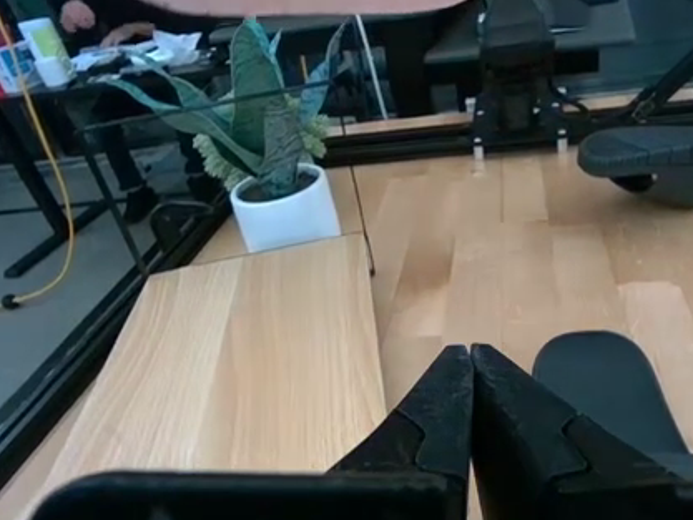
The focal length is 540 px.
- Estimate how far from the lens the shelf board seen at (258, 353) is. Answer in a sentence.
- The photo places the shelf board seen at (258, 353) at a depth of 14.8 inches.
- Is the spot at pixel (341, 137) or the spot at pixel (250, 87) the nearer one? Answer in a sentence.
- Of the spot at pixel (341, 137) and the spot at pixel (250, 87), the camera is closer to the spot at pixel (250, 87).
- In this picture, how far from the camera is the plant seen at (275, 137)? Answer in a sentence.
- The z-distance from the camera to the plant seen at (275, 137) is 19.2 inches.
- Measure the shelf board seen at (258, 353) to the plant seen at (275, 137), straight line. Answer in a sentence.
- A straight line from the shelf board seen at (258, 353) to the plant seen at (275, 137) would be 8.0 inches long.
- What's the camera depth reading for the spot at pixel (93, 464)? Answer in a sentence.
- The spot at pixel (93, 464) sits 12.8 inches from the camera.
- What distance is the spot at pixel (451, 20) from the camera at? Answer in a sentence.
- Looking through the camera, the spot at pixel (451, 20) is about 43.2 inches away.
- How far away does the spot at pixel (472, 243) sit from the point where this was shot? Answer in a sentence.
- In this image, the depth of the spot at pixel (472, 243) is roughly 20.5 inches.
- So how far away from us is the spot at pixel (241, 437) in this picture? Answer in a sentence.
- The distance from the camera to the spot at pixel (241, 437) is 12.3 inches.
